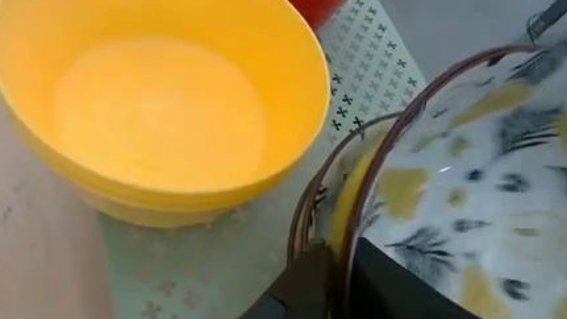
Identify the one closer to the camera: the top bowl located at (x=526, y=206) or the spot at pixel (x=187, y=228). the top bowl located at (x=526, y=206)
For my depth test, please say which of the spot at pixel (x=55, y=276) and the spot at pixel (x=521, y=306) is the farther object. the spot at pixel (x=55, y=276)
Depth to the spot at pixel (x=150, y=191), please. 13.3 centimetres
Roughly how far is the top bowl located at (x=526, y=206) from the spot at pixel (x=163, y=189) in the actual scene? 13.1 centimetres
Tell me if the spot at pixel (x=163, y=189) is nearer to the camera than 20 centimetres. yes
What is the Euclidean distance between the spot at pixel (x=530, y=273) and the spot at pixel (x=521, y=306)? 1.3 centimetres
how far away is the spot at pixel (x=530, y=273) from the camera in this shot 15.5 centimetres
